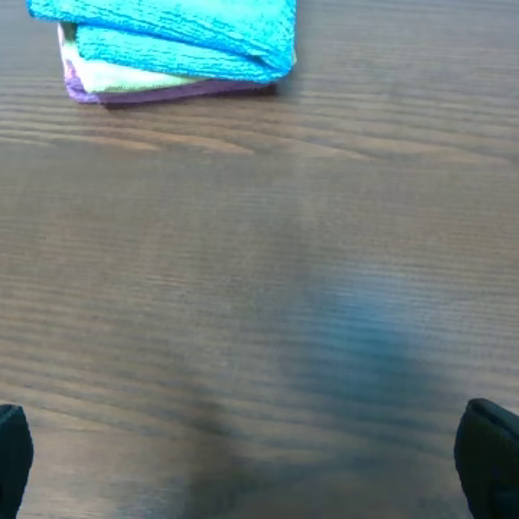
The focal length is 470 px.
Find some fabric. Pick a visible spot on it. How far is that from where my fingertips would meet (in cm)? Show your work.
Where the fingertips would meet: at (228, 426), depth ≈ 9.5 cm
Fabric: at (199, 38), depth ≈ 27.9 cm
Ahead = object depth − fingertip depth = 27.9 − 9.5 = 18.4 cm
Right of the fingertips ≈ -1.9 cm
Down from the fingertips ≈ -16.7 cm
Straight-line distance = √(ahead² + right² + down²) = √(18.4² + (-1.9)² + (-16.7)²) = 24.9 cm
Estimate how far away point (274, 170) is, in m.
0.289
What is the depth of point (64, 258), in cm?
25.5
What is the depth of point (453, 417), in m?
0.196
